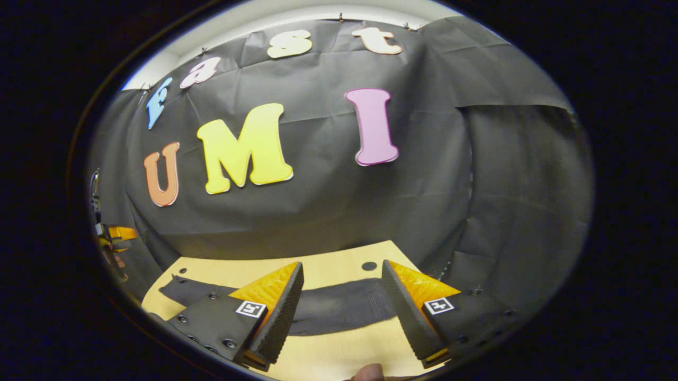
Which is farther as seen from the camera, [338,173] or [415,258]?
[415,258]

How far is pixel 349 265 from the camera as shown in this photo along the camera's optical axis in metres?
0.540

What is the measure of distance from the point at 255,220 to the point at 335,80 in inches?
25.04

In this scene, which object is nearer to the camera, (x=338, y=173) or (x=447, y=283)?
(x=338, y=173)

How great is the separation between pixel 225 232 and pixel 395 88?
0.895 m

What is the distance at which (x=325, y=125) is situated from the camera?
501 mm

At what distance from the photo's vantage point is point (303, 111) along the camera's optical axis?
48.6 centimetres

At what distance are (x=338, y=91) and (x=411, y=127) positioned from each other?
302mm

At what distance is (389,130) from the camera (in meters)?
0.535

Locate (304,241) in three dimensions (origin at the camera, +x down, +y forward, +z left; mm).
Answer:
(196, 597, 129)

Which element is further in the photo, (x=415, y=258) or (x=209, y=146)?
(x=415, y=258)

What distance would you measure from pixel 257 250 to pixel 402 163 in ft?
2.157

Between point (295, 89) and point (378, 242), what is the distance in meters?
0.733

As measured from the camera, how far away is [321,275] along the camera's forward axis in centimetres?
49.7

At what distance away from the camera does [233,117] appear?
454 millimetres

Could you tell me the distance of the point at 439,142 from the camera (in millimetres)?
560

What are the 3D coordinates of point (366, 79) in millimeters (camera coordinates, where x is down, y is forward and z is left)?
(-487, 493, -99)

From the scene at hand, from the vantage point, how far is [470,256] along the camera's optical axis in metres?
0.623

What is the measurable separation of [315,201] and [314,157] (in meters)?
0.160

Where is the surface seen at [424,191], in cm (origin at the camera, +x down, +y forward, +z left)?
(-1.5, 61.4, -33.5)

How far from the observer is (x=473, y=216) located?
0.618m
